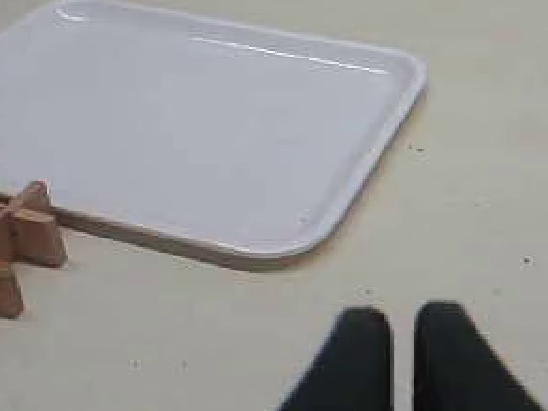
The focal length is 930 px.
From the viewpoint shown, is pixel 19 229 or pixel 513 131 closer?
pixel 19 229

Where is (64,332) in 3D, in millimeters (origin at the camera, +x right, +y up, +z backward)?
(-83, -51, -389)

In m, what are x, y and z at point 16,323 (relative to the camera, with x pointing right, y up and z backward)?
(-0.104, -0.047, -0.396)

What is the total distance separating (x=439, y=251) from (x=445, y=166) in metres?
0.07

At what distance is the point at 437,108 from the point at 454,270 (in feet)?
0.44

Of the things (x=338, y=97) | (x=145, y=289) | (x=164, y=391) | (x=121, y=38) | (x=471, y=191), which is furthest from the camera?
(x=121, y=38)

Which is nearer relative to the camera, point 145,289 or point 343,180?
point 145,289

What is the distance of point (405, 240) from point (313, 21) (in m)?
0.23

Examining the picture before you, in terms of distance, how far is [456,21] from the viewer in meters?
0.59

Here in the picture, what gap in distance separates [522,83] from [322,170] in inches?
5.60

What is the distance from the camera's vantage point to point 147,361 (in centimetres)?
37.4

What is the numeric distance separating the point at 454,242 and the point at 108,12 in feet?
1.01

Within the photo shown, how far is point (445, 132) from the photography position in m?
0.49

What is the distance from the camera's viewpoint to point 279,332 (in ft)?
1.25

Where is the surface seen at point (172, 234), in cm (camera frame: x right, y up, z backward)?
(-4.6, -1.3, -42.8)

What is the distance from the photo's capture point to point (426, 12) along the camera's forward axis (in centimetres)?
60.3

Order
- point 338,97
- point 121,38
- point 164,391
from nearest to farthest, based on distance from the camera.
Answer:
point 164,391, point 338,97, point 121,38

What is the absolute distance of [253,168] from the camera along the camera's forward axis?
47.1 centimetres

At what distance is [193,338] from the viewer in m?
0.38

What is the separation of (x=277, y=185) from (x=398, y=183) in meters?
0.06

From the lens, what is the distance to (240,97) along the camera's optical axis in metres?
0.53

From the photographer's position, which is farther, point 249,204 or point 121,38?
point 121,38

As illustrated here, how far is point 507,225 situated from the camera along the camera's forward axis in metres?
0.42
